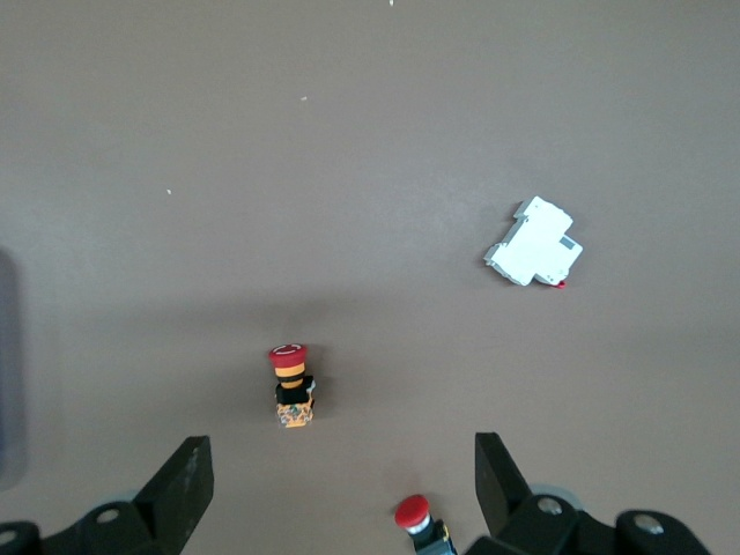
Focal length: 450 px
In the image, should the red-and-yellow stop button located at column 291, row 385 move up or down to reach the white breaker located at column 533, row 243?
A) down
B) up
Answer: B)
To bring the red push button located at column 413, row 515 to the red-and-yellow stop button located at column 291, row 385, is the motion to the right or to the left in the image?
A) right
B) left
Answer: B)
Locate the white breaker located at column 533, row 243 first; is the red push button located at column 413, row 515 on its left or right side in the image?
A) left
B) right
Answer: A)
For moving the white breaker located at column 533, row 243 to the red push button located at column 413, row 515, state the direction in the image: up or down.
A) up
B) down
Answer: B)
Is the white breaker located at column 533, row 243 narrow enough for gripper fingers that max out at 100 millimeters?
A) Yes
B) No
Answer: A)
